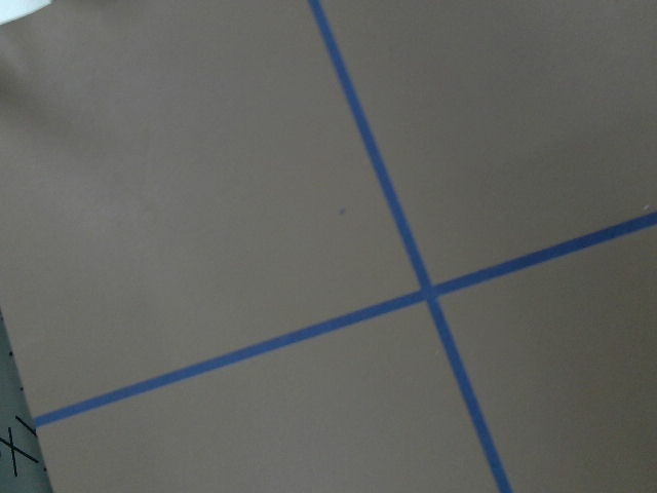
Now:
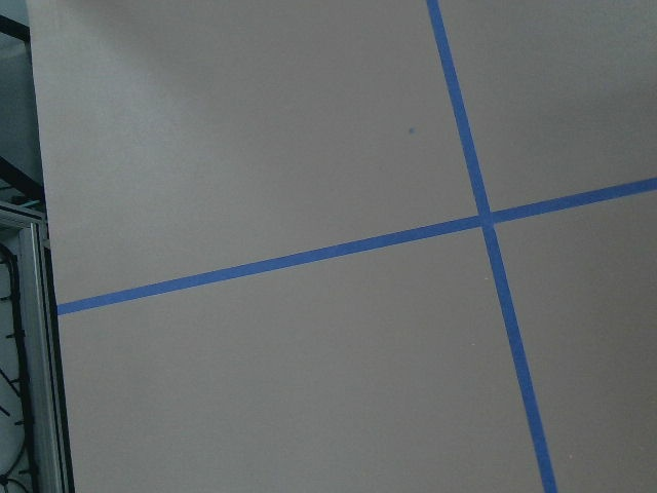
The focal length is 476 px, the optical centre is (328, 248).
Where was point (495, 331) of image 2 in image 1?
[450, 404]
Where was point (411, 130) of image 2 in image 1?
[343, 210]
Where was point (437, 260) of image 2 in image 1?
[386, 339]
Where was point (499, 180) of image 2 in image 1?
[437, 251]
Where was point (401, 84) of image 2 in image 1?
[328, 162]
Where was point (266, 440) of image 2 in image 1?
out of view
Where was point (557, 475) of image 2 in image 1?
out of view
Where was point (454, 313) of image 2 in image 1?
[408, 391]
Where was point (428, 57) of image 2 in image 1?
[351, 130]
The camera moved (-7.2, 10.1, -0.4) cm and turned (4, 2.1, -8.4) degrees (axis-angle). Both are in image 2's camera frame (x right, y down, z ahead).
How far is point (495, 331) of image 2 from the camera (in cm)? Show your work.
Same point in image 1: (450, 404)
Lens distortion: small
Without the rotation = (450, 404) rotated by (-4, -2.1, 8.4) degrees = (408, 456)
Parallax in y = 456 − 331 = 125 px
Pixels from centre = 456 − 248 = 208 px
Depth = (focal length × move down − pixels from centre × move ahead) ÷ parallax = (476 × 10.1 − 208 × (-0.4)) ÷ 125 = (4807.6 − (-83.2)) ÷ 125 = 4890.8 ÷ 125 = 39.1 cm
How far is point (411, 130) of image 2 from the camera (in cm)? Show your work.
Same point in image 1: (343, 210)
Lens distortion: small
Without the rotation = (343, 210) rotated by (-4, -2.1, 8.4) degrees = (329, 245)
Parallax in y = 245 − 130 = 115 px
Pixels from centre = 245 − 248 = -3 px
Depth = (focal length × move down − pixels from centre × move ahead) ÷ parallax = (476 × 10.1 − (-3) × (-0.4)) ÷ 115 = (4807.6 − 1.2) ÷ 115 = 4806.4 ÷ 115 = 41.8 cm
